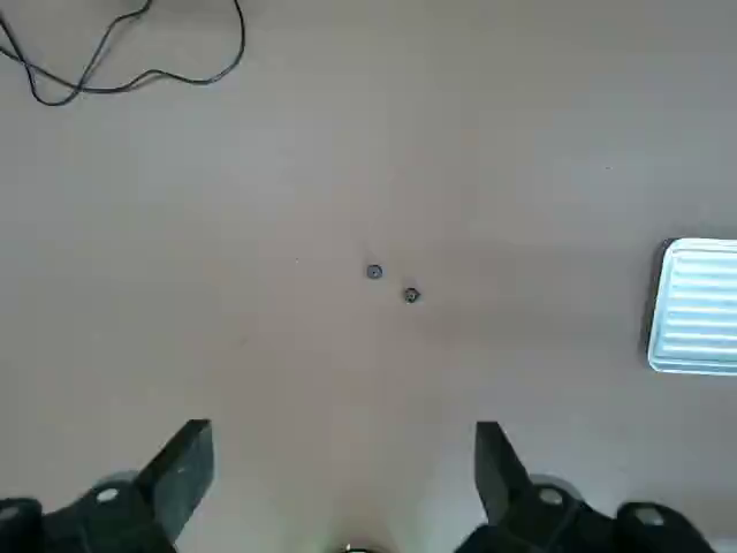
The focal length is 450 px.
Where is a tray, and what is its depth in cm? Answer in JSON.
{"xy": [697, 305], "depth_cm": 63.9}
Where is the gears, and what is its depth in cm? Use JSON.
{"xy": [374, 272], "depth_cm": 64.6}
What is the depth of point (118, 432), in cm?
70.3
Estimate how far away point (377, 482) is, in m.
0.711
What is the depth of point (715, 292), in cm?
63.4
